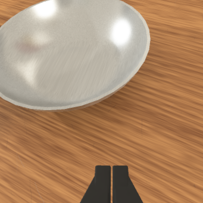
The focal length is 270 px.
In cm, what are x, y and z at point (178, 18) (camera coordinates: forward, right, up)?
(33.9, 9.7, 10.5)

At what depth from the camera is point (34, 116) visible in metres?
0.28

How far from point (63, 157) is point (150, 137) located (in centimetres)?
8.1

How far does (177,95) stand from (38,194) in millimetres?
159

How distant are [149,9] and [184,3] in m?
0.05

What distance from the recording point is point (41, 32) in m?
0.33

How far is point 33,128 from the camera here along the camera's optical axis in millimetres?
267

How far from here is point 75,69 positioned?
0.992ft

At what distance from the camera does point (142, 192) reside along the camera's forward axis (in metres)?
0.22

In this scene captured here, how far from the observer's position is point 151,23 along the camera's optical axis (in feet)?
1.12

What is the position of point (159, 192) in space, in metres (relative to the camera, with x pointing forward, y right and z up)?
(0.214, 0.047, -0.072)

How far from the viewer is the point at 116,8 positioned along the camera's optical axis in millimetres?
307

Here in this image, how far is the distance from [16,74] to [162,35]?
0.18 metres

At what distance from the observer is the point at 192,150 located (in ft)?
0.76
